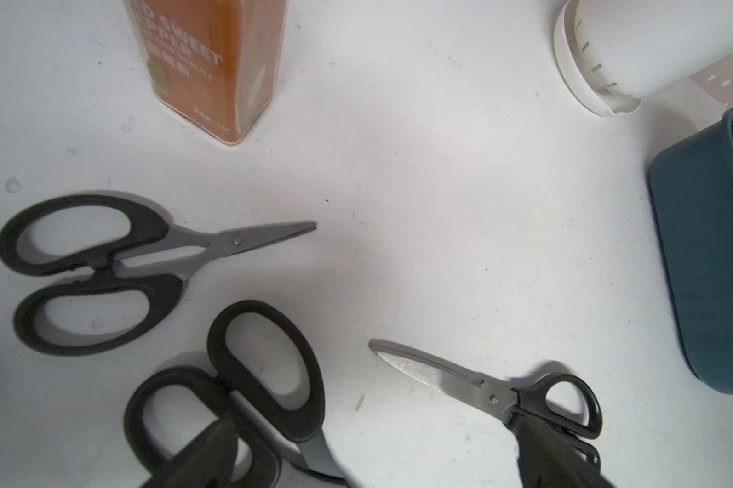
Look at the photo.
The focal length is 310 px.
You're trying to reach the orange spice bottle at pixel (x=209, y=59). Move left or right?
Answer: left
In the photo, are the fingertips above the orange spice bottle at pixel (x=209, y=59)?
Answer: no
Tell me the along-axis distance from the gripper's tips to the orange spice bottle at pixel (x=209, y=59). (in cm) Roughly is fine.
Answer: 6
